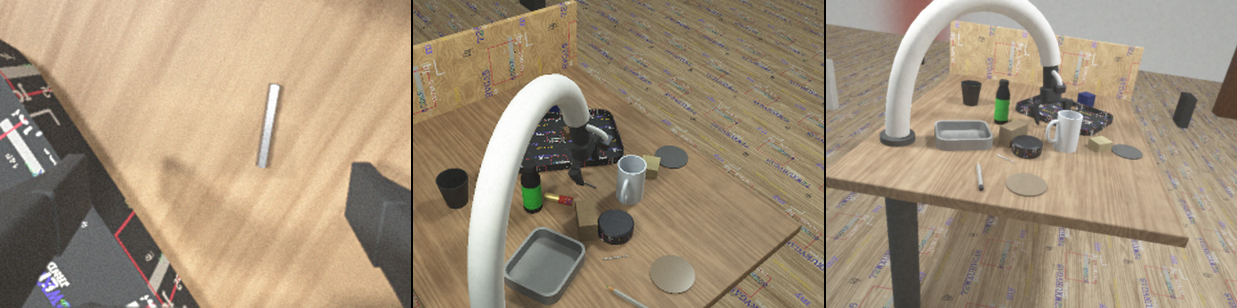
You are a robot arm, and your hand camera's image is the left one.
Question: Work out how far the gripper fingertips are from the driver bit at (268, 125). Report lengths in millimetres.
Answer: about 35 mm

